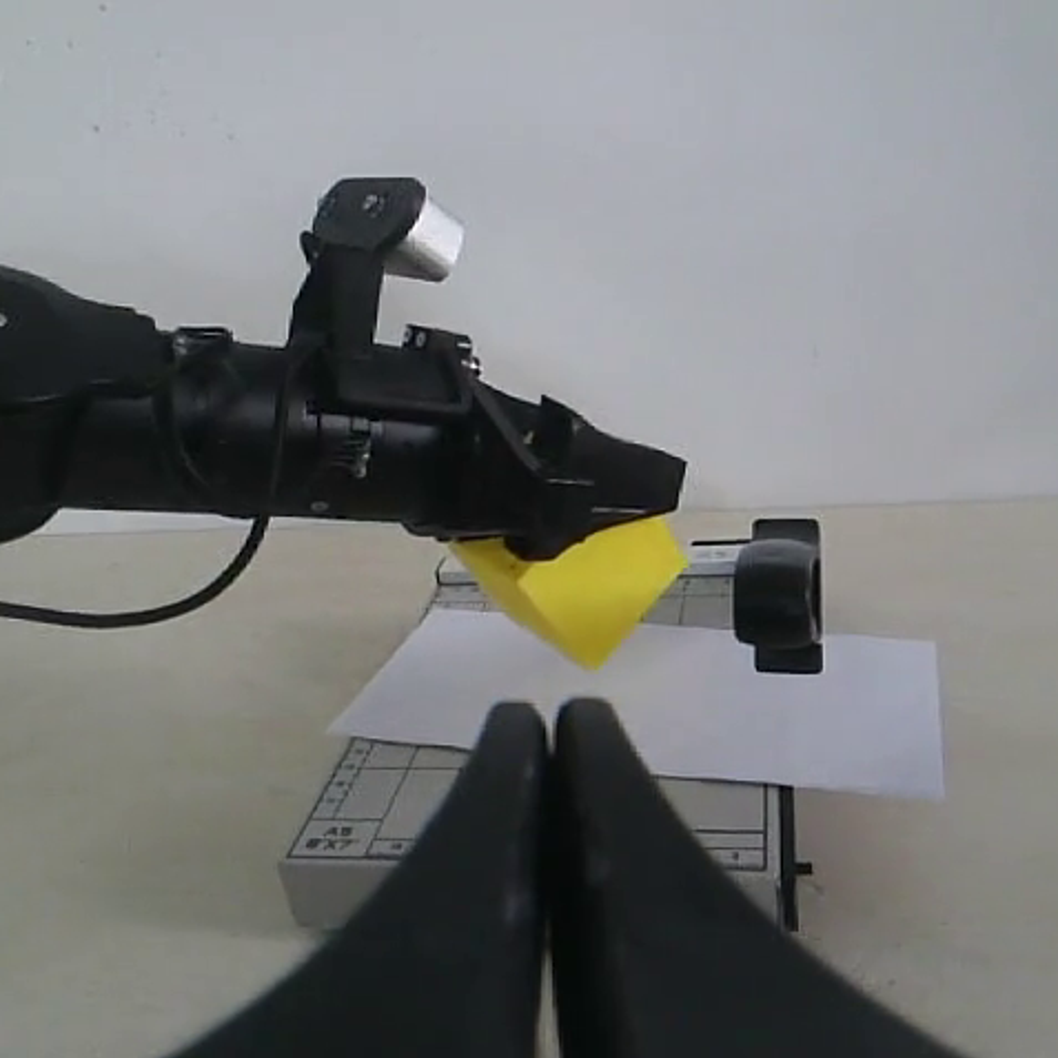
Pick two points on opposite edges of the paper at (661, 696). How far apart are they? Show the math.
Physical size ~ 24.3 cm
Endpoints: (378, 672), (940, 721)
Apparent size = sqrt((940 - 378)**2 + (721 - 672)**2) = 564 px
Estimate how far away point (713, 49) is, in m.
0.58
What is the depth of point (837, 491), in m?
0.69
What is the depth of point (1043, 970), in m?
0.35
